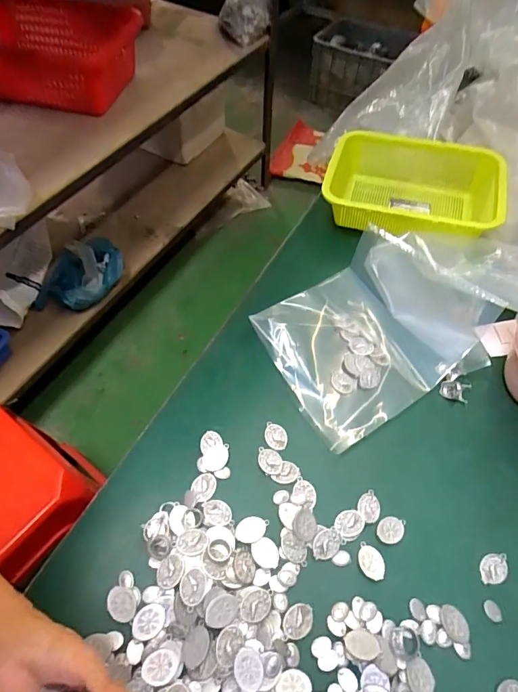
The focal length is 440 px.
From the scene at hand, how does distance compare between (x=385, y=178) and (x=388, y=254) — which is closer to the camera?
(x=388, y=254)

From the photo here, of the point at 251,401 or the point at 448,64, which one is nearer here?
the point at 251,401

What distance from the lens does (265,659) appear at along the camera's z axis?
39.0 cm

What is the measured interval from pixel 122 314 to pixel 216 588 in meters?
1.238

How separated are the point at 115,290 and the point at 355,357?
0.870m

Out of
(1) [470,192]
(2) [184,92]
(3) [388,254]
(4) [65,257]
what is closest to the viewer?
(3) [388,254]

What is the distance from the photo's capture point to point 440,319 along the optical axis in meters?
0.616

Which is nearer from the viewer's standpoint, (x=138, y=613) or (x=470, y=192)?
(x=138, y=613)

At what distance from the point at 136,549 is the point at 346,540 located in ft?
0.713

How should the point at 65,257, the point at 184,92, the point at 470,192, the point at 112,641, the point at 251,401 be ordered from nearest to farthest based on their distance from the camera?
the point at 112,641 < the point at 251,401 < the point at 470,192 < the point at 184,92 < the point at 65,257

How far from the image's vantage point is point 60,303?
1.213 m

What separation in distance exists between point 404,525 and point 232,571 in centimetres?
18.9

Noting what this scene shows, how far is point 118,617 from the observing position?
408 millimetres

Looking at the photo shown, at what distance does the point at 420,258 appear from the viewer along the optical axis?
1.997 feet

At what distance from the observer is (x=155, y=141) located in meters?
1.500

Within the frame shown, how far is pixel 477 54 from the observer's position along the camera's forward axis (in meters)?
0.741

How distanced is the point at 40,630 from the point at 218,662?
15.5cm

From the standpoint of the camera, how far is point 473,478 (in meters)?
0.508

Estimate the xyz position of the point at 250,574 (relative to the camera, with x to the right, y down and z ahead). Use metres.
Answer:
(-0.008, 0.226, 0.431)

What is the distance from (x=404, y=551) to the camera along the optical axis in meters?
0.455

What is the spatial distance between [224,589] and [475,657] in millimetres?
244

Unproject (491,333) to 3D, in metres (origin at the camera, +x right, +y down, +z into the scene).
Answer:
(0.325, -0.017, 0.608)

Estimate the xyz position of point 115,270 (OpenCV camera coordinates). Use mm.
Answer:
(-404, -212, 1223)
